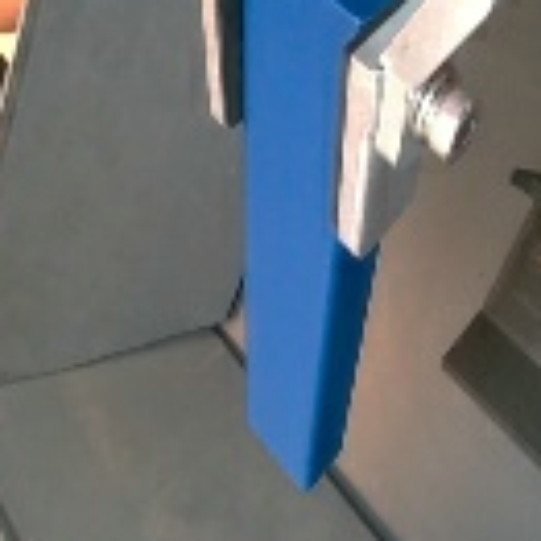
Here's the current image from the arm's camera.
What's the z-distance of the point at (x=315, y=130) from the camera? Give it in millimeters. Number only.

133

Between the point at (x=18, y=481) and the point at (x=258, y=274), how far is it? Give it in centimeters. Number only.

42.2

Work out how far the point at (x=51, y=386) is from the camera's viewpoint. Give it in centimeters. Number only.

56.2

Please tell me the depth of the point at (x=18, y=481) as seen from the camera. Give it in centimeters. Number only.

52.6

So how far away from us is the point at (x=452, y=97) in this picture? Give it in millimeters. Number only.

104

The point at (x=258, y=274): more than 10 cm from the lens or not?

Yep.

